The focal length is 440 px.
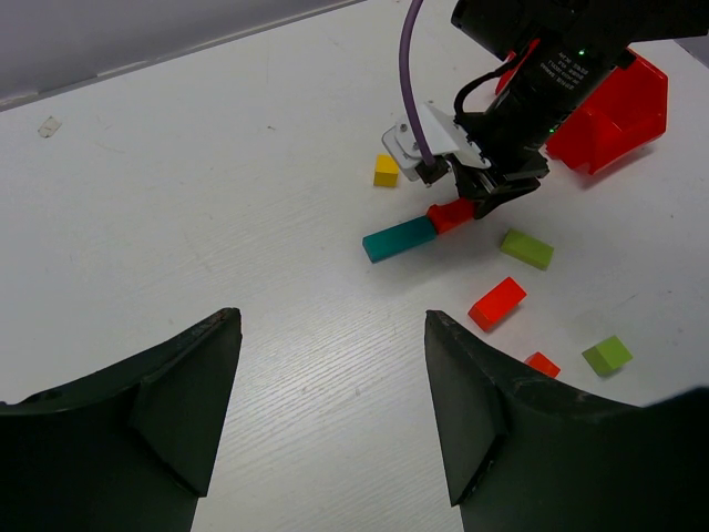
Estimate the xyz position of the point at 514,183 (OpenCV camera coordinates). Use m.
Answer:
(0.149, -0.077, 0.383)

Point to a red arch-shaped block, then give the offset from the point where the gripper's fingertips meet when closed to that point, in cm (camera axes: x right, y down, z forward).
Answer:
[451,215], offset (11.7, -7.5, 31.3)

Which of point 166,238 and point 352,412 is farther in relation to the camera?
point 166,238

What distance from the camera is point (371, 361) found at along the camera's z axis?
409 mm

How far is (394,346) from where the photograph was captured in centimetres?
41.5

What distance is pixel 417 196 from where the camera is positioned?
49.2 centimetres

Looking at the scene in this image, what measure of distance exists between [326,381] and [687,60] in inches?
26.39

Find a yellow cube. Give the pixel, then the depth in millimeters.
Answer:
(386, 170), 478 millimeters

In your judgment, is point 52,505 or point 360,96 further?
point 360,96

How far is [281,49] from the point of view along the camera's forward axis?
23.26 inches

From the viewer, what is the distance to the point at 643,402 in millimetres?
399

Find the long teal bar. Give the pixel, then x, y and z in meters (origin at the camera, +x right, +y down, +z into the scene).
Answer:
(399, 238), at (0.055, -0.033, 0.453)

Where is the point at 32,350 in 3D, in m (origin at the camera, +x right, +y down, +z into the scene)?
(-0.295, 0.076, 0.404)

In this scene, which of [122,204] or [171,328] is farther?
[122,204]

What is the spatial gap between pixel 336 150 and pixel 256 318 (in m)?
0.224

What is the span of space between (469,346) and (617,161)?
53.6 centimetres

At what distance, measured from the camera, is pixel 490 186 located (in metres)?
0.357

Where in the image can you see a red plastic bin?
(609, 111)

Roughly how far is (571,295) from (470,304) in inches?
4.21

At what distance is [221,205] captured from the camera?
0.479 meters

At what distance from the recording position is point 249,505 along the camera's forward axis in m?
0.352
